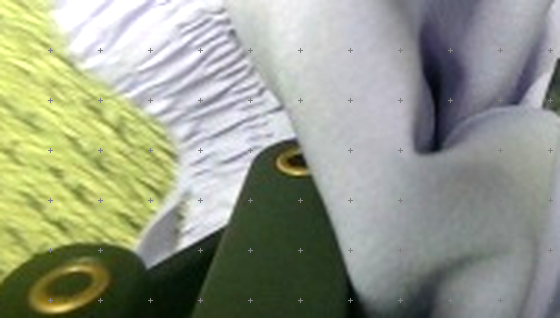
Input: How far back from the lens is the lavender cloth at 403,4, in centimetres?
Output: Close to 6.5 cm.
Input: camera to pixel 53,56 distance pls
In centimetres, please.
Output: 18.8 cm.
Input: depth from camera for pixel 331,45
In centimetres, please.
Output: Close to 6.3 cm.
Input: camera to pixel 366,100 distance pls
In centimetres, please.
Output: Its depth is about 6.4 cm.
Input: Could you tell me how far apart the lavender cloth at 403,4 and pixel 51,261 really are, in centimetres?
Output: Looks like 4.5 cm.
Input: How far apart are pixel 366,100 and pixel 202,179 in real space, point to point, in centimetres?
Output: 11.0 cm
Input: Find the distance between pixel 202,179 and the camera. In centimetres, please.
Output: Around 17.0 cm.
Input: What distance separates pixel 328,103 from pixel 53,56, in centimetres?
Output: Around 14.1 cm.
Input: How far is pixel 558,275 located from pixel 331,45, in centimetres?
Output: Approximately 3.7 cm.
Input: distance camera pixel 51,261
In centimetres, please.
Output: Depth: 7.2 cm.
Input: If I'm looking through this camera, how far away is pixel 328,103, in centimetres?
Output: The depth is 6.5 cm.
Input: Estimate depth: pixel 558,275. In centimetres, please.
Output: Close to 6.9 cm.
